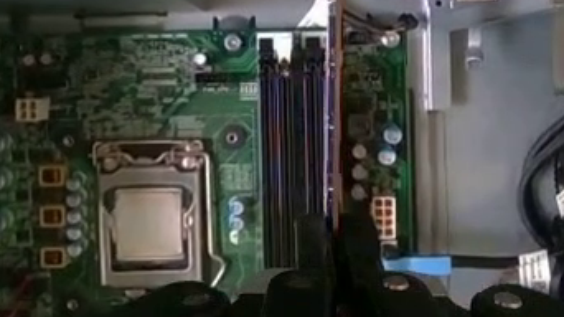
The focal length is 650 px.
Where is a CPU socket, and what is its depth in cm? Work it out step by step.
Location: (154, 182)
Opposite edges: (100, 217), (209, 209)
Size in pixels = √((209 − 100)² + (217 − 209)²) = 109 px
True size ≈ 4.9 cm
Distance = focal length × true size ÷ size in pixels = 650 × 4.9 ÷ 109 = 29.2 cm
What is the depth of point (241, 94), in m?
0.30
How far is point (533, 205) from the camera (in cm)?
31.2
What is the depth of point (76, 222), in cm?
29.4
